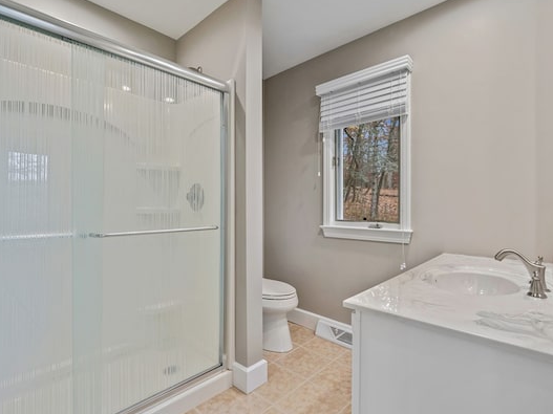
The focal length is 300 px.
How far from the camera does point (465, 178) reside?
1800 mm

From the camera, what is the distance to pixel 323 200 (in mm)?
2528

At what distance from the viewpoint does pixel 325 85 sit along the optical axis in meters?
2.42

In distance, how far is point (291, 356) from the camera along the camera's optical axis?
2.15m

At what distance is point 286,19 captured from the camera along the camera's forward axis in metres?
2.12

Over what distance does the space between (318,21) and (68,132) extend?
1.74m

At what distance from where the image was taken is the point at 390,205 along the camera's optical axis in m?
2.20

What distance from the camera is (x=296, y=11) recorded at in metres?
2.03

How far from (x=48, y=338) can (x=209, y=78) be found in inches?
55.9

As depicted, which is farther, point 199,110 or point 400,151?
point 400,151

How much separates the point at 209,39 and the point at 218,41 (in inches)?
5.2

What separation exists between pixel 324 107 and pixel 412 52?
724mm

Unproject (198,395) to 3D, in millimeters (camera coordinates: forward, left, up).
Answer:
(1640, 413, -1013)

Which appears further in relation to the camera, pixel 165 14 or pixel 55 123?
pixel 165 14

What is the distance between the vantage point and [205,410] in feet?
5.25

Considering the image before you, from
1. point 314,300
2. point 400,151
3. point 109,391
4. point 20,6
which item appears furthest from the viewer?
point 314,300

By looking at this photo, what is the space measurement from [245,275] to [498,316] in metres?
1.25

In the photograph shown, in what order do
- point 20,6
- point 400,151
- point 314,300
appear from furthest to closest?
1. point 314,300
2. point 400,151
3. point 20,6

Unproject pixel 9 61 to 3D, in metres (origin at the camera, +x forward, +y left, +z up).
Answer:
(1.13, 0.95, 0.52)

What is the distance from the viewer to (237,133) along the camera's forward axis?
183cm

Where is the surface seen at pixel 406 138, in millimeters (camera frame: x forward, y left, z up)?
(2042, -887, 462)

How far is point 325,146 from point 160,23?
1.51 metres

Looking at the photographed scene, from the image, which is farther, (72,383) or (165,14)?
(165,14)
